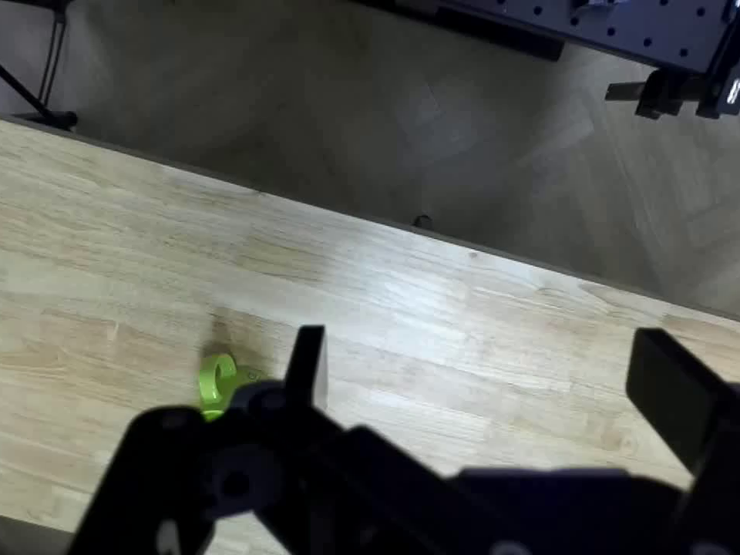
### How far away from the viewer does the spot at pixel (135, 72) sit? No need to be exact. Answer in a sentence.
It's about 1.3 metres away.

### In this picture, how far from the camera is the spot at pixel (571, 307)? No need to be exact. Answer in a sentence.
It's about 0.6 metres away.

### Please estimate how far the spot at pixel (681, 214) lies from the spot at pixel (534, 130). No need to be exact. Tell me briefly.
Roughly 0.4 metres in a straight line.

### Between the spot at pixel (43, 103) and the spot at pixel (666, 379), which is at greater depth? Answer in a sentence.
The spot at pixel (43, 103) is further.

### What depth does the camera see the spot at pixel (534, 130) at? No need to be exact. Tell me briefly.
About 1.2 metres.

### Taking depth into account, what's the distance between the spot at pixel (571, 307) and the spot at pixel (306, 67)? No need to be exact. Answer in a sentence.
It's about 0.9 metres.

